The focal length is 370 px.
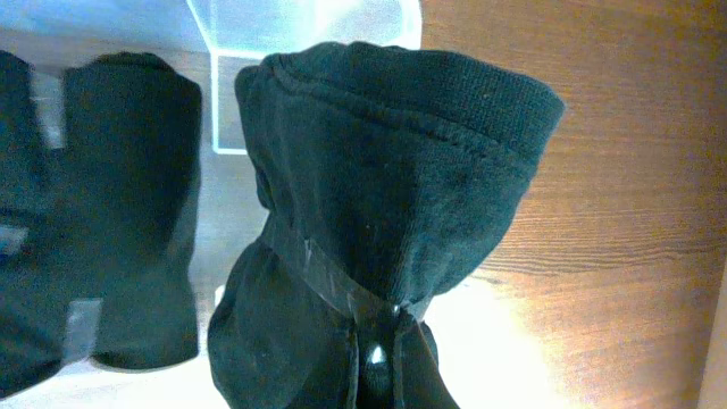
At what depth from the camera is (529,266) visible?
0.384 m

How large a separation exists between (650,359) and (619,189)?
247mm

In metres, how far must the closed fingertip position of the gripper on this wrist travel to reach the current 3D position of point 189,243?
0.182

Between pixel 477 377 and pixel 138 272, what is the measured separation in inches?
13.25

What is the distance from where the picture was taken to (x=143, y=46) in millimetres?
240

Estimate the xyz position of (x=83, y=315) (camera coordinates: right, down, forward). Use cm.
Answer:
(-15.5, 6.3, 20.5)

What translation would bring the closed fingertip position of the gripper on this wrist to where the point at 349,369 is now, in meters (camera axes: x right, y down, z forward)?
(-0.002, -0.003, -0.025)

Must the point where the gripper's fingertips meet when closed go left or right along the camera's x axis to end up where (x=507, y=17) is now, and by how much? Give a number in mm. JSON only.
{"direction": "right", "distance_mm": 134}

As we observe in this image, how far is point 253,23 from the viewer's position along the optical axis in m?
0.253

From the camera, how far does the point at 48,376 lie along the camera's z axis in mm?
211

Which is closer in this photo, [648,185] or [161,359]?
[161,359]

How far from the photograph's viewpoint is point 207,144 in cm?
26.6

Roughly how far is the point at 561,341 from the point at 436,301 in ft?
0.594

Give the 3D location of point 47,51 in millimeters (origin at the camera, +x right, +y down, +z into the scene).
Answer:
(-194, -94, 226)

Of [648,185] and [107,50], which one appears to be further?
[648,185]

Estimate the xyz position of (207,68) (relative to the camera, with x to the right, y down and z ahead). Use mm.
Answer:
(-107, -94, 257)

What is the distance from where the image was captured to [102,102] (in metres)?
0.193

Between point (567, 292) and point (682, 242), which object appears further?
point (682, 242)

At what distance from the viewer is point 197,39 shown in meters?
0.249

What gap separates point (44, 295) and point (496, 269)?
1.157ft

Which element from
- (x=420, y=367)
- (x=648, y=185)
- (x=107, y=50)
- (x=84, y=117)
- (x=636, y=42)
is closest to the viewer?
(x=420, y=367)

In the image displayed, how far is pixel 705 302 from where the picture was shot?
1.632ft

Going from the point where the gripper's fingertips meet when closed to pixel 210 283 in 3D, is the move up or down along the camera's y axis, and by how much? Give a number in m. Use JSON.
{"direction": "down", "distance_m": 0.027}

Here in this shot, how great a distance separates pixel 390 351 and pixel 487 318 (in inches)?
13.25

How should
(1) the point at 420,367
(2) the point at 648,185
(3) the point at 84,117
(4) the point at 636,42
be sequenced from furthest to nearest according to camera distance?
(2) the point at 648,185
(4) the point at 636,42
(3) the point at 84,117
(1) the point at 420,367

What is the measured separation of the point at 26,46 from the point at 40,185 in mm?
104

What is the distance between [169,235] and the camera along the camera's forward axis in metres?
0.221
